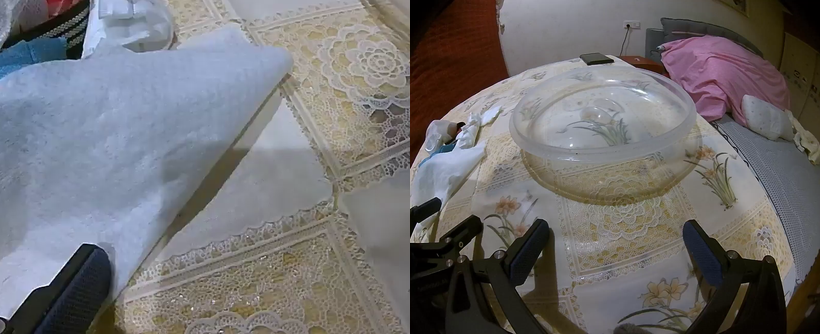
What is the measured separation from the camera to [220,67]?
5.47 inches

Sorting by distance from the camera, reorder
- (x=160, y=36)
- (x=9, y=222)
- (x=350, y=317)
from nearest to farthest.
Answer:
(x=350, y=317), (x=9, y=222), (x=160, y=36)

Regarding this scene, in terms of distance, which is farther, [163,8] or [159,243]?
[163,8]

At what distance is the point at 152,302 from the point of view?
11.4 cm

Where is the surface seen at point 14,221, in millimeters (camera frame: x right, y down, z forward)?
(-70, 21, 124)

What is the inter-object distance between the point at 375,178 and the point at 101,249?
0.096m

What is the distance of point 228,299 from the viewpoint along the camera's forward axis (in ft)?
0.363

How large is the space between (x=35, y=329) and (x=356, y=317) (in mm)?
89

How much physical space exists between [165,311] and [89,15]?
14.5 centimetres

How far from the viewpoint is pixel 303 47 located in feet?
0.533

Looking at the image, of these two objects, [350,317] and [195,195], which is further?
[195,195]

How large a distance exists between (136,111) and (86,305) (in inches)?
2.49

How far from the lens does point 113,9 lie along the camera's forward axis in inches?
6.21

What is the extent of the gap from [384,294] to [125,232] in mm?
86

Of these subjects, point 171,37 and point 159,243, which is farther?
point 171,37

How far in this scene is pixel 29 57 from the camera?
0.442 feet

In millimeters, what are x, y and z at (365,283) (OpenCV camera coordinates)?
(49, 38, 105)

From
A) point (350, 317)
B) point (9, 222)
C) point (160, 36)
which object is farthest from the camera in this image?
point (160, 36)

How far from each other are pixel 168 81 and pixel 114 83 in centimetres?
1.9

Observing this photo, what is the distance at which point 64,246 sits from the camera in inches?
4.89

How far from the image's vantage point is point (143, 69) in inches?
5.25

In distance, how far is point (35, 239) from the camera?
0.126m

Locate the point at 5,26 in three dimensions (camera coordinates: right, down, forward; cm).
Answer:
(-7.9, -5.1, 12.2)
